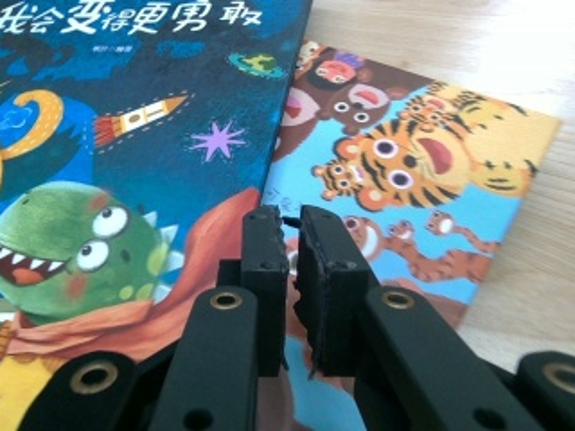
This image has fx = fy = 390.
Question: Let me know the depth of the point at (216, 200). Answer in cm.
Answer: The camera is 13.5 cm from the point at (216, 200).

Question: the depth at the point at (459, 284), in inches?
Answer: About 4.8 in.

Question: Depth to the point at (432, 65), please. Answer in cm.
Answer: Looks like 20.7 cm.

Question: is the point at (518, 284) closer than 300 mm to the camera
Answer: yes

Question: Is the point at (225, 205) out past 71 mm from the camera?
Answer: yes

